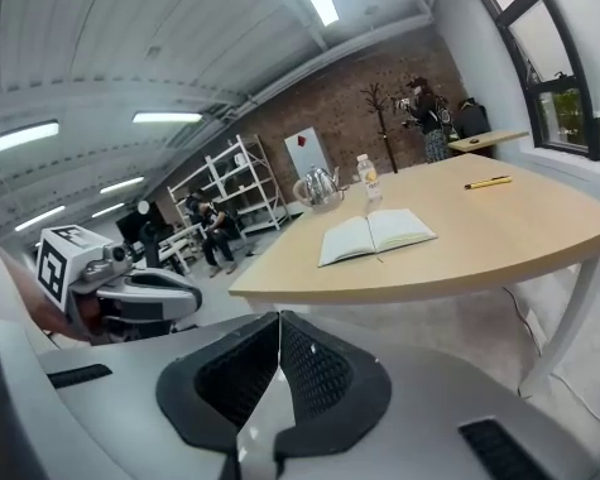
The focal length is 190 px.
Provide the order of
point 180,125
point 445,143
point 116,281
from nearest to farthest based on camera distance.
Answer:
1. point 116,281
2. point 445,143
3. point 180,125

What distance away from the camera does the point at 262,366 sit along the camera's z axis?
89 millimetres

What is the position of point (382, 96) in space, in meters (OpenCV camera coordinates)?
(1.434, -2.332, 2.582)

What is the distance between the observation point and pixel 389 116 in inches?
106.05

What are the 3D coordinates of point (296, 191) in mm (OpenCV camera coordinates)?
(-16, -242, 930)

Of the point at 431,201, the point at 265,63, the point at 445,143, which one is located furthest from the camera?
the point at 265,63

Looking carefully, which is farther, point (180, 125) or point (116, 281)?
point (180, 125)

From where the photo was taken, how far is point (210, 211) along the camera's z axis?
2826mm

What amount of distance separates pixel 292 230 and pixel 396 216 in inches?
17.16

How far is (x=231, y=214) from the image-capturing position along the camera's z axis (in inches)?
126.01

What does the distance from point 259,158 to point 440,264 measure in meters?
4.018

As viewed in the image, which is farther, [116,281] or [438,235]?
[438,235]

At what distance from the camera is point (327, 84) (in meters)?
2.746

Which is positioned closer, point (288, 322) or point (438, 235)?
point (288, 322)

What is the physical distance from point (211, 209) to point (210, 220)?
18.6 centimetres

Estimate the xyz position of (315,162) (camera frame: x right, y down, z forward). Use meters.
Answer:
(0.261, -1.240, 2.915)

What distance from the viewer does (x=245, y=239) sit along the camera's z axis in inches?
153.34

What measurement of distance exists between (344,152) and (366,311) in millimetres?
2879

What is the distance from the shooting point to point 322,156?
2.833 meters

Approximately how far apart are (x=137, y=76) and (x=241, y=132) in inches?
97.38

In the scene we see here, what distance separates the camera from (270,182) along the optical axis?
3953 millimetres

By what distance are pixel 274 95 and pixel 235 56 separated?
1.207 metres

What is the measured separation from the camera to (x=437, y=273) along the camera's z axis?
0.311 m
